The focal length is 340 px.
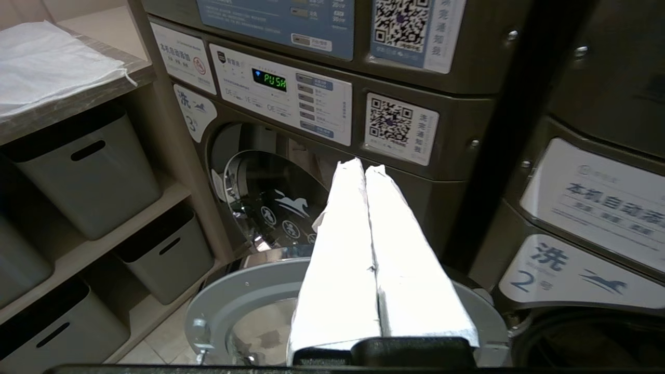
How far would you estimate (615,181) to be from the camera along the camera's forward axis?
310 mm

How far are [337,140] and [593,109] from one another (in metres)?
0.280

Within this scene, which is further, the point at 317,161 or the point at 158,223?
the point at 158,223

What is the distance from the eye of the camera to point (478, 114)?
1.112ft

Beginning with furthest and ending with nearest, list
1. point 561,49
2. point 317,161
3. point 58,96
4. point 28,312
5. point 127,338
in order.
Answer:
point 127,338, point 28,312, point 58,96, point 317,161, point 561,49

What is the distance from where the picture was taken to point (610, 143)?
0.955ft

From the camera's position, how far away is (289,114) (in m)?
0.492

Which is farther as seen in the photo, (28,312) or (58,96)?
(28,312)

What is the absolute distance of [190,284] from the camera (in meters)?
1.305

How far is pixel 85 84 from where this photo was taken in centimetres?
68.0

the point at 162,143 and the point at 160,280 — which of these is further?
the point at 160,280

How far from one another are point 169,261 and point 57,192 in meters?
0.450

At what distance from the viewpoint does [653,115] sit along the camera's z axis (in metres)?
0.262

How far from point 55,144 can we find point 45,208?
1.307 ft

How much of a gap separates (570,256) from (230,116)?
0.545 m

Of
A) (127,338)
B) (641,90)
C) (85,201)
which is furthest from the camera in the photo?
(127,338)

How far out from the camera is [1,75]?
71.3 cm

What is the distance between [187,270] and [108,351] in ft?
1.117

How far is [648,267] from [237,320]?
1.564ft

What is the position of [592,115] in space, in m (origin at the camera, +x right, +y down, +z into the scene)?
(0.224, -0.066, 0.286)

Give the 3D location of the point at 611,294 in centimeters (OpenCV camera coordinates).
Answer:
(31.3, 11.5, 37.1)

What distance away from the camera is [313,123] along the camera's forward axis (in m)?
0.472

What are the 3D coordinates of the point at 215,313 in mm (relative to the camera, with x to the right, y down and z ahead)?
(-154, 161, 441)
